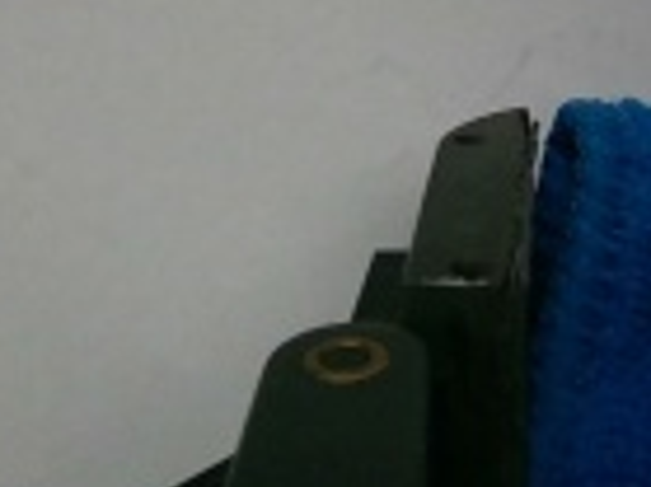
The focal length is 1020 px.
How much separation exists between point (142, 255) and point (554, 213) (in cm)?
4.8

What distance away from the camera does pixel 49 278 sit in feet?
0.390

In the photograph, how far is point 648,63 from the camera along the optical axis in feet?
0.386

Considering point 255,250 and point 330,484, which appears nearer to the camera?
point 330,484

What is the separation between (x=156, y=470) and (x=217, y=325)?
0.60 inches

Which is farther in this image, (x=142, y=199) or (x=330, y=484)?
(x=142, y=199)

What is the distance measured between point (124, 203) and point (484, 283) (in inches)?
2.39

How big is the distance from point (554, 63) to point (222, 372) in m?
0.051

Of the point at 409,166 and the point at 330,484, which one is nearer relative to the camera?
the point at 330,484

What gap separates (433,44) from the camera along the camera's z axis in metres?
0.122

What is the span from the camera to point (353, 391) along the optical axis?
0.065m

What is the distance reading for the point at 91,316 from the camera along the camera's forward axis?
0.384 ft

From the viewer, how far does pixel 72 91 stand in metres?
0.126

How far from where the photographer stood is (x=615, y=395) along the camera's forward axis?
89 mm

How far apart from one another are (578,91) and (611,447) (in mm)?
47

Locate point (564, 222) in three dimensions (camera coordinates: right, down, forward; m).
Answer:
(0.022, -0.002, 0.092)

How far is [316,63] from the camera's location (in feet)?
0.405

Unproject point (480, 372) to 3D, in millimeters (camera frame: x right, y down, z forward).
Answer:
(11, 9, 71)

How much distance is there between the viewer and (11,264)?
120 millimetres

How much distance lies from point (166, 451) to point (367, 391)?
5.1 cm

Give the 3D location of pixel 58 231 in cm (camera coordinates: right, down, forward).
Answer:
(-2.8, -0.2, 12.1)
